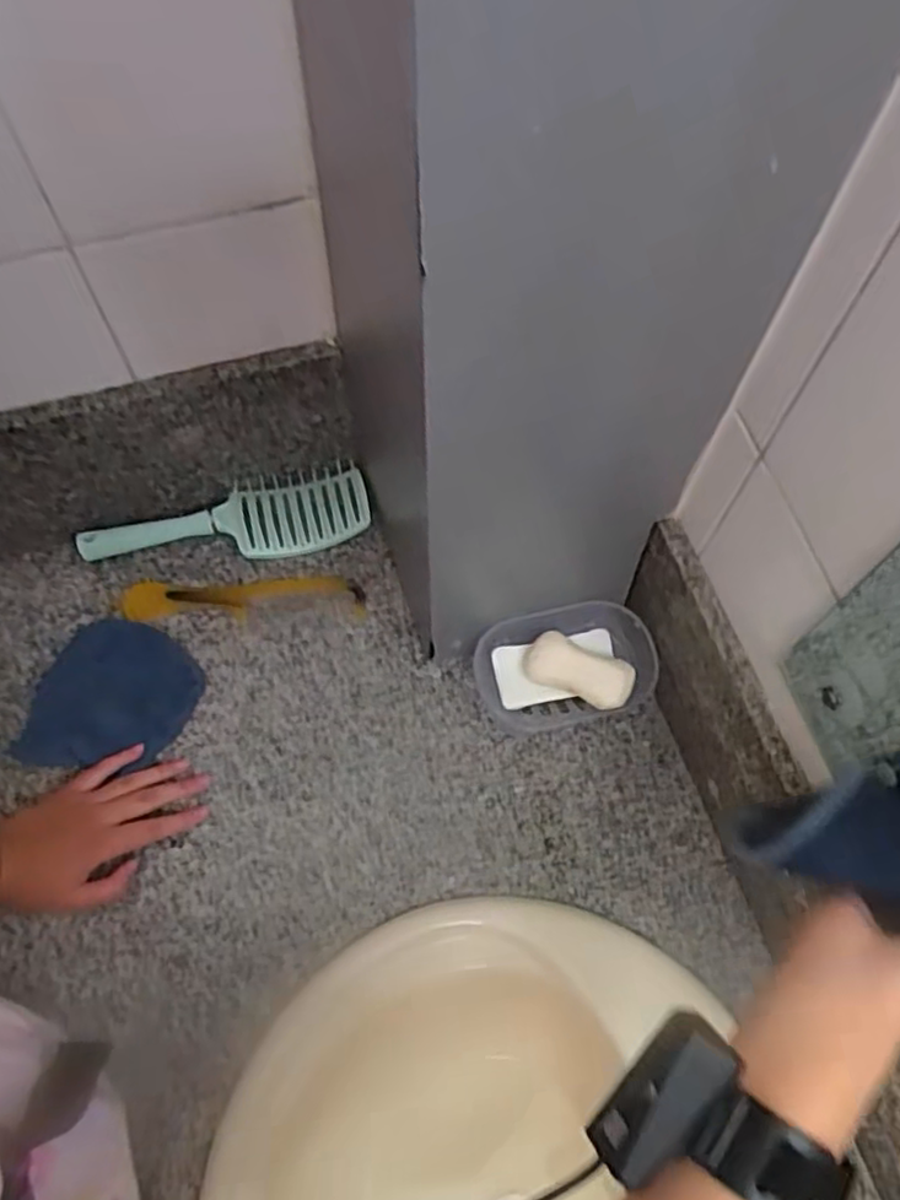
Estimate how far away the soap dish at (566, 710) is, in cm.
70.1
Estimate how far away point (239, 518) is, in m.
0.70
